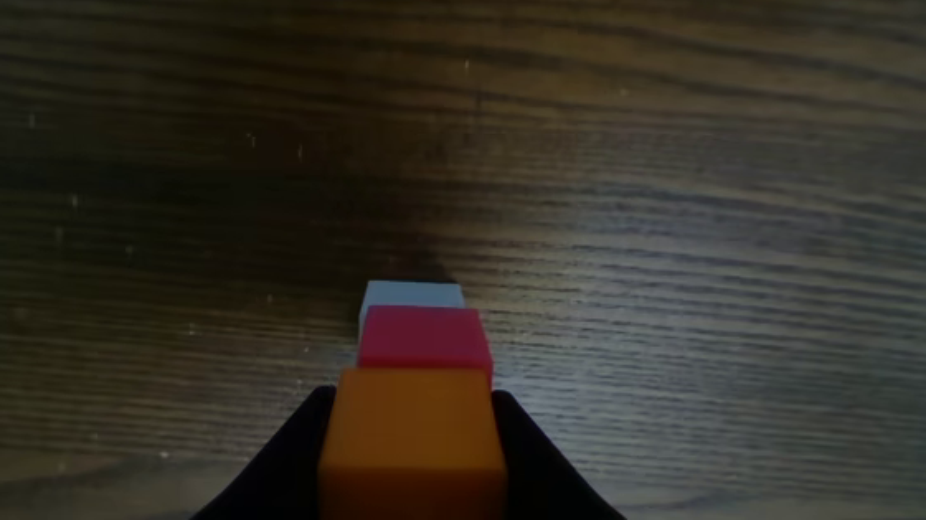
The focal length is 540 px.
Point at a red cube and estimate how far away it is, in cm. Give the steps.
Pixel: (425, 340)
Endpoints: (361, 333), (487, 343)
Size in pixels = sqrt((487 - 361)**2 + (343 - 333)**2) = 126 px
Actual size ~ 2.5 cm
Depth = focal length * actual size / size in pixels = 540 * 2.5 / 126 = 10.7 cm
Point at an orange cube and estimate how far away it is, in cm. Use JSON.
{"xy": [413, 458], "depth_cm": 7.6}
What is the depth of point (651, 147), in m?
0.144
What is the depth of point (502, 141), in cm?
14.4
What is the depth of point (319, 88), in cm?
14.2
